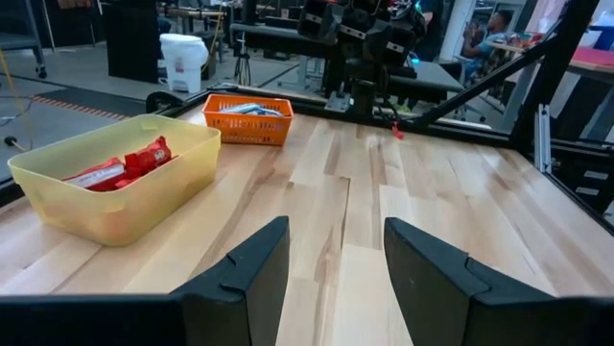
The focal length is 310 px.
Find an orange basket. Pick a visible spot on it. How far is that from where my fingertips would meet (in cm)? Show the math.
Where the fingertips would meet: pixel (338, 230), depth ≈ 11.0 cm
Orange basket: pixel (247, 115), depth ≈ 51.1 cm
Forward = object depth - fingertip depth = 51.1 - 11.0 = 40.1 cm
Right of the fingertips ≈ -11.1 cm
Down from the fingertips ≈ -11.8 cm
Straight-line distance = √(forward² + right² + down²) = √(40.1² + (-11.1)² + (-11.8)²) = 43.2 cm
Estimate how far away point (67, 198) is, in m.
0.272
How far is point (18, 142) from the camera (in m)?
2.221
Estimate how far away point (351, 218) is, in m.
0.386
